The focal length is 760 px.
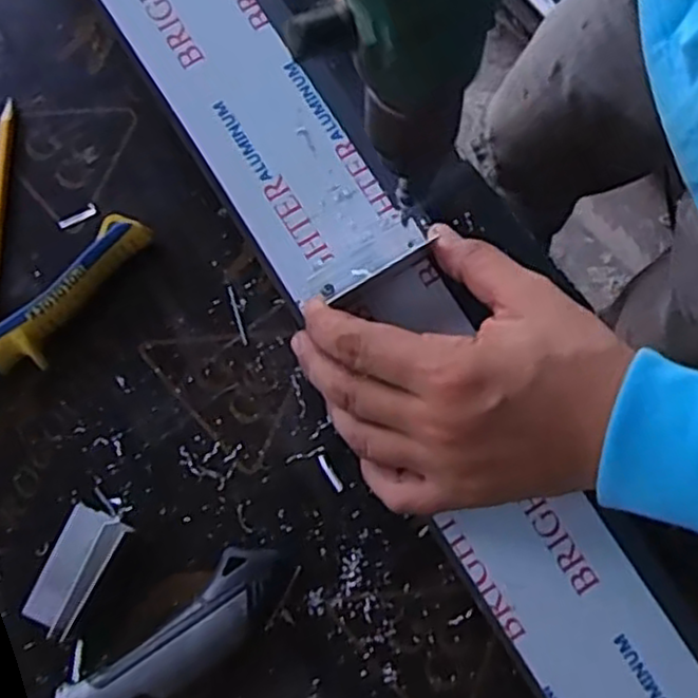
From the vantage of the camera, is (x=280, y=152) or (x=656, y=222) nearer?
(x=280, y=152)

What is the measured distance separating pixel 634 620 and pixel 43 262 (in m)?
0.350

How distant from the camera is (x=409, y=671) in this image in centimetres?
37.9

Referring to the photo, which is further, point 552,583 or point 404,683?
point 404,683

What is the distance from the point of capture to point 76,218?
0.431 metres

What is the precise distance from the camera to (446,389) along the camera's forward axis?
0.957 ft

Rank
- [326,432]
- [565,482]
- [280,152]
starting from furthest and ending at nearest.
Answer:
[326,432]
[280,152]
[565,482]

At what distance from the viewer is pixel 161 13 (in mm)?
372

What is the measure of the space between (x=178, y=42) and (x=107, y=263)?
0.118m

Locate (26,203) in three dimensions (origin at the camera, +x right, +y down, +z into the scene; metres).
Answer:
(-0.182, -0.082, 0.433)

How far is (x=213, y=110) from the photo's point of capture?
36.5 centimetres

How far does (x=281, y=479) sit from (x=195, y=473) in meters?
0.045

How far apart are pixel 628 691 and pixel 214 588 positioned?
0.637 ft

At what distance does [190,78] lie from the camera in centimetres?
36.6

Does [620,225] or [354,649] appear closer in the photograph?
[354,649]

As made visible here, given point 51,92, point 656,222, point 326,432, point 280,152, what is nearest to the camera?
point 280,152

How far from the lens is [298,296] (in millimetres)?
351

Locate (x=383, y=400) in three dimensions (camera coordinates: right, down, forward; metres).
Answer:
(0.014, 0.021, 0.312)

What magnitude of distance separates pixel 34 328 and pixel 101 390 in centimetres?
4.6

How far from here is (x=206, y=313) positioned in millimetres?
418

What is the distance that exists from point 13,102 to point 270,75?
172mm

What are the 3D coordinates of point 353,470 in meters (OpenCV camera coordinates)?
(0.002, 0.064, 0.400)

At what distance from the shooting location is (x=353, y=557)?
39.2 cm
